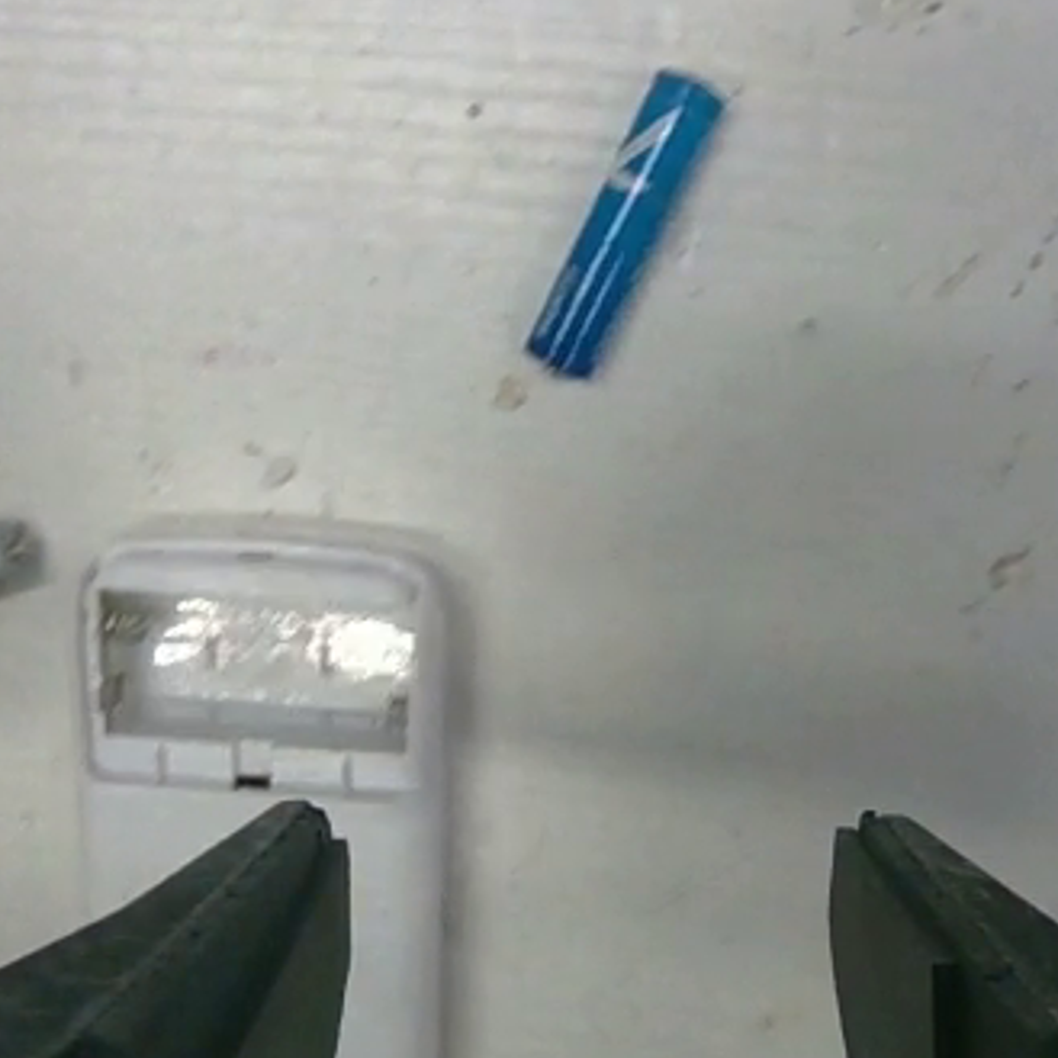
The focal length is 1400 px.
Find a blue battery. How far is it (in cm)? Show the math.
Location: (676, 117)
Edge pixels: (554, 371), (695, 78)
Size in the image = sqrt((695 - 554)^2 + (371 - 78)^2) = 325 px
Real size: about 4.3 cm
Depth = focal length * real size / size in the image = 1400 * 4.3 / 325 = 18.5 cm
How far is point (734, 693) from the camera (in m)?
0.214
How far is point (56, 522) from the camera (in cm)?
21.2
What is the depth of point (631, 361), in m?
0.202
